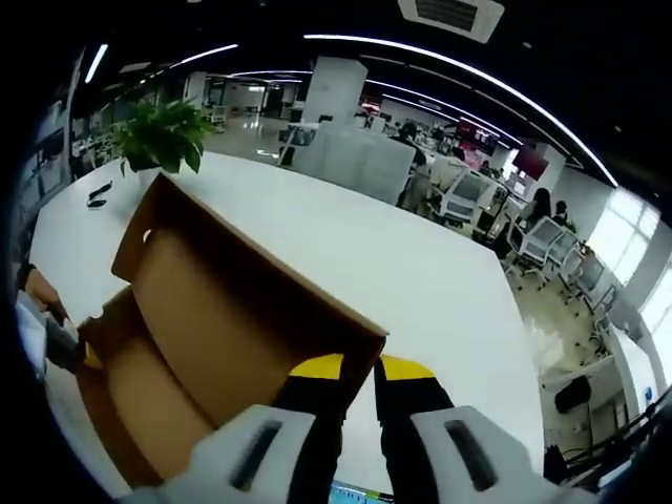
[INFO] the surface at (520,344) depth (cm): 40.8
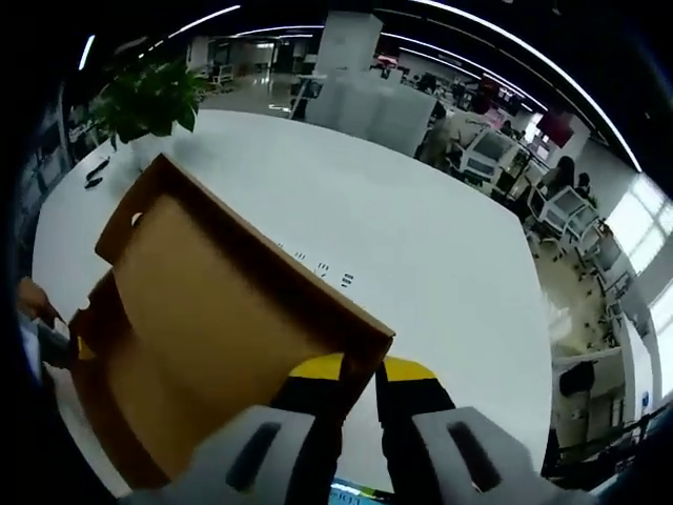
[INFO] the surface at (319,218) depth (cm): 41.1
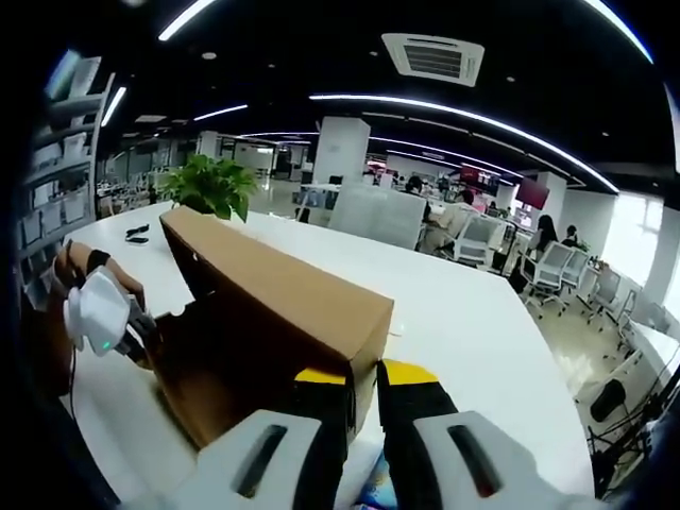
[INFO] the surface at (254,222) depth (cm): 101.5
